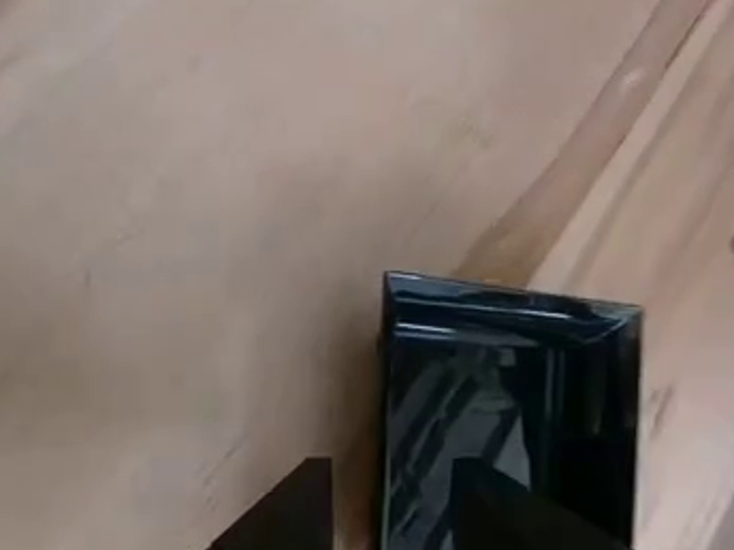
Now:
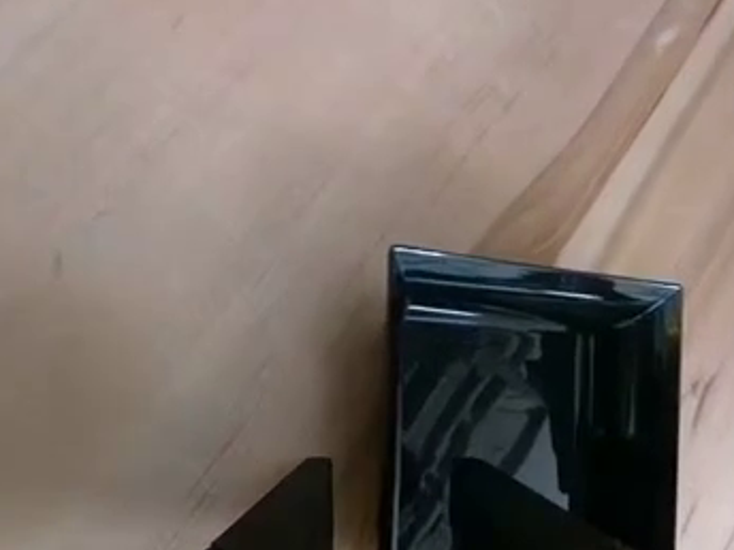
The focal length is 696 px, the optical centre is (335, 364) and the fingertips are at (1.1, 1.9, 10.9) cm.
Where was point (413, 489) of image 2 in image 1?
[395, 484]
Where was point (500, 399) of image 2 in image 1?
[474, 400]
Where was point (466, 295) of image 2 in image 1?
[449, 313]
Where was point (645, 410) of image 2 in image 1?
[610, 413]
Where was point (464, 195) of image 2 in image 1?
[448, 220]
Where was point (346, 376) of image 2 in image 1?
[341, 380]
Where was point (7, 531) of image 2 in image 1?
[31, 528]
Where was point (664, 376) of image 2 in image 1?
[627, 384]
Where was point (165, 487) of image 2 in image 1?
[177, 486]
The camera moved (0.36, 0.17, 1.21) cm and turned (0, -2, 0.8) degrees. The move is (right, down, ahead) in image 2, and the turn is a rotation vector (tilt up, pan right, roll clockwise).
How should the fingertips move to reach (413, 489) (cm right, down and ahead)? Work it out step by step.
Same point in image 1: (395, 484)
Lens distortion: small
Without the rotation = (395, 484) rotated by (0, 2, -0.8) degrees = (421, 483)
Disparity in x = 421 - 413 = 8 px, too small to triangulate
Depth by eye ≈ 11.8 cm
Right of the camera = (x - centre x) · depth / focal length = (413 - 335) · 11.8 / 696 = 1.3 cm
Down from the camera = (y - centre y) · depth / focal length = (489 - 364) · 11.8 / 696 = 2.1 cm
Offset = (right, down, depth) - fingertips = (1.3, 2.1, 11.8) - (1.1, 1.9, 10.9) = (0.2, 0.2, 0.9) cm
Between the fingers? maybe
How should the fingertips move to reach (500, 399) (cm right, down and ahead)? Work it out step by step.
Same point in image 1: (474, 400)
Lens distortion: small
Without the rotation = (474, 400) rotated by (0, 2, -0.8) degrees = (500, 398)
Disparity in y = 398 - 399 = -1 px, too small to triangulate
Depth by eye ≈ 12.6 cm
Right of the camera = (x - centre x) · depth / focal length = (500 - 335) · 12.6 / 696 = 3.0 cm
Down from the camera = (y - centre y) · depth / focal length = (399 - 364) · 12.6 / 696 = 0.6 cm
Offset = (right, down, depth) - fingertips = (3.0, 0.6, 12.6) - (1.1, 1.9, 10.9) = (1.9, -1.3, 1.7) cm
Between the fingers? no
